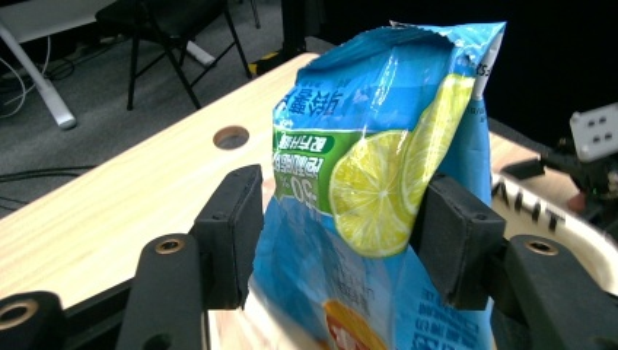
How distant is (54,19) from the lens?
156.5cm

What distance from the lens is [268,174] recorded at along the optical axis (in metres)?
0.392

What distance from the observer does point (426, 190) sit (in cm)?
9.0

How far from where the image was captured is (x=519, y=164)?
1.175ft

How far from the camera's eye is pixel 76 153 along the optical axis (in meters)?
1.340

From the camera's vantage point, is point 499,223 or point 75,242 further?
point 75,242

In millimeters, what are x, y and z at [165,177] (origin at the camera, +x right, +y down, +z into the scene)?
(-179, 2, 393)

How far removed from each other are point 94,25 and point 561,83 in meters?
2.365

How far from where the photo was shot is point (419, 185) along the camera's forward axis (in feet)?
0.288

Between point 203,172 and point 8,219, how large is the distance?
0.216 metres

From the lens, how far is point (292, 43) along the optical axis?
164.8 centimetres

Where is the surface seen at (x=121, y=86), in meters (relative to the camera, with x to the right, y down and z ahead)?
(-0.994, -0.469, 1.666)

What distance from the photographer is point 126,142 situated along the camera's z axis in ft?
4.547

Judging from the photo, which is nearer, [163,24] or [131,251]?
[131,251]

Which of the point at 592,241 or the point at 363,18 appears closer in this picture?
the point at 592,241

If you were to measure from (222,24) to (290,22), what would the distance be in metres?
0.800

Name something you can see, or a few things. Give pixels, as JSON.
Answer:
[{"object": "bag", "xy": [365, 197]}]

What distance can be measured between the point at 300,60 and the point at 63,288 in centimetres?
47.0
